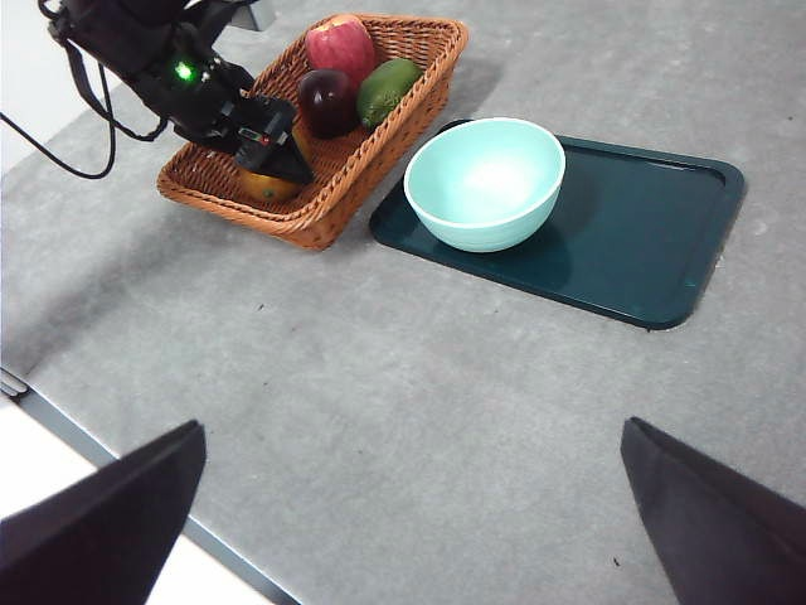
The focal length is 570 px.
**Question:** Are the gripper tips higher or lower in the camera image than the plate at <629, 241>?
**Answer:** Lower.

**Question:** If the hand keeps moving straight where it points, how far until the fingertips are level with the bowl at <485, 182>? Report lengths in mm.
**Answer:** 371 mm.

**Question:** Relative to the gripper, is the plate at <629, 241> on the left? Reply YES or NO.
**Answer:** NO.

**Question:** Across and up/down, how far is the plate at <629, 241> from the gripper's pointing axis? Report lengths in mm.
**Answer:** Right: 159 mm, down: 39 mm.

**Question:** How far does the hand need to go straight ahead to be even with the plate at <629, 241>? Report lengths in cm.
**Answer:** 30.2 cm.

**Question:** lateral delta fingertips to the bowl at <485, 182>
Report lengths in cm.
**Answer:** Right: 6.0 cm.

